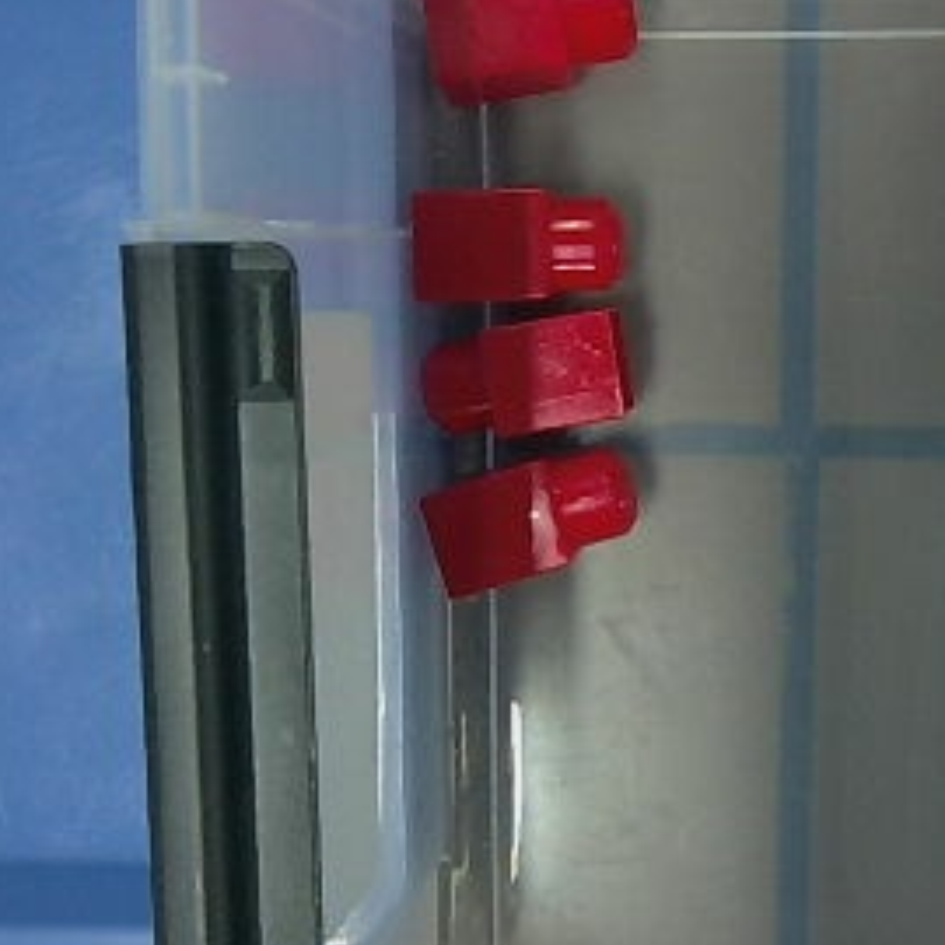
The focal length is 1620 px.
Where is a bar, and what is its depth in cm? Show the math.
Position in the image: (519, 236)
Endpoints: (414, 246), (624, 246)
Apparent size = 624 - 414 = 210 px
Actual size ~ 5.8 cm
Distance from the camera = focal length * actual size / apparent size = 1620 * 5.8 / 210 = 44.7 cm
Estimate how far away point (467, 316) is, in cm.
46.8
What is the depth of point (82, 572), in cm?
49.2
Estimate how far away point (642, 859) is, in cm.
49.4
